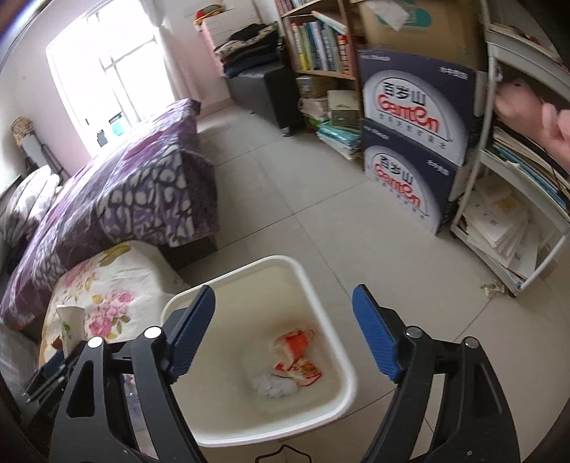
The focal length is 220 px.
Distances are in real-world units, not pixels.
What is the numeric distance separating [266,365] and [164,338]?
1.380ft

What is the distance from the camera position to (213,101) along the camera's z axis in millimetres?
1985

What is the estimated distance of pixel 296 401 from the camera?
35.3cm

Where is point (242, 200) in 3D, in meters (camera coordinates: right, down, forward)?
(-0.166, -0.126, 0.848)

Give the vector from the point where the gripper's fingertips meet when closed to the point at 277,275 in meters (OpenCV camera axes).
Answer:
(-0.012, 0.025, 0.183)

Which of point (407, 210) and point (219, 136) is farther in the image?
point (219, 136)

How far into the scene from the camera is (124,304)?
0.31 metres

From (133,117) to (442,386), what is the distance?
9.862ft

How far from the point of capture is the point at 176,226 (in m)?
0.47

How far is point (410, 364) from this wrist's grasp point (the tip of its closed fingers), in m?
0.09

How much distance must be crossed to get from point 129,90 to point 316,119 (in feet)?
7.21

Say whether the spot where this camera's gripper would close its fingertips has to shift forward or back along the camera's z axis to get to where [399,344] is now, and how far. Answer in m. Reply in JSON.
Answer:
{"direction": "back", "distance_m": 0.064}

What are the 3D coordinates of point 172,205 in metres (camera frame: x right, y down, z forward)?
(-0.264, -0.064, 0.464)

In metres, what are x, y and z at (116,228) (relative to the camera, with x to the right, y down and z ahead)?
(-0.444, -0.013, 0.455)

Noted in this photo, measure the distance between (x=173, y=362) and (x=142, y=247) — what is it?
1.680 feet

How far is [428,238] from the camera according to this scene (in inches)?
21.21

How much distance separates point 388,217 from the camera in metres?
0.62

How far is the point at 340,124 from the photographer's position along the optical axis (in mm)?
725

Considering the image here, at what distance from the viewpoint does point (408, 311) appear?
0.44 meters

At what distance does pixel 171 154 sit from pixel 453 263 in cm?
80.3

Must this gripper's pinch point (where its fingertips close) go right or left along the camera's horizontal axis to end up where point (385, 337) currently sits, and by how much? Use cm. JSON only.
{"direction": "right", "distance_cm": 3.7}

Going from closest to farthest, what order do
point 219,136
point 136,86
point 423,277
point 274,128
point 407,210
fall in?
1. point 423,277
2. point 407,210
3. point 274,128
4. point 219,136
5. point 136,86

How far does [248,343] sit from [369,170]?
2.193 feet

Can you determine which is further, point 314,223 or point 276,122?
point 276,122

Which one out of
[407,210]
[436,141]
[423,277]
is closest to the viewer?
[436,141]

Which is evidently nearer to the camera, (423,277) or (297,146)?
(423,277)

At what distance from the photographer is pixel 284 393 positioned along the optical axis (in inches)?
14.05
